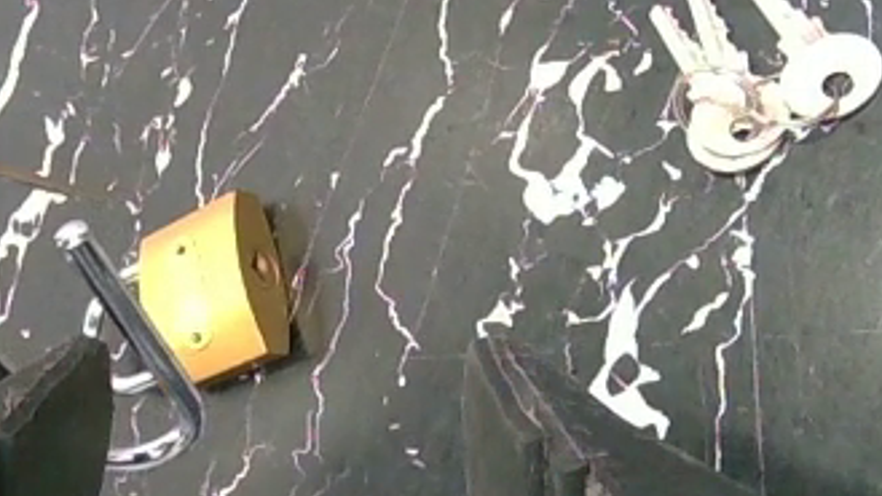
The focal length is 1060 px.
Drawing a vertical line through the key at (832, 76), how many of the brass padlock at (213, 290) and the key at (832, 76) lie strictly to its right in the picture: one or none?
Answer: none
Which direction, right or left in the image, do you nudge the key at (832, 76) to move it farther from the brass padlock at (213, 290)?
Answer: right
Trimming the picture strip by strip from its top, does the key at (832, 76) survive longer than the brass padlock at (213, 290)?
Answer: no
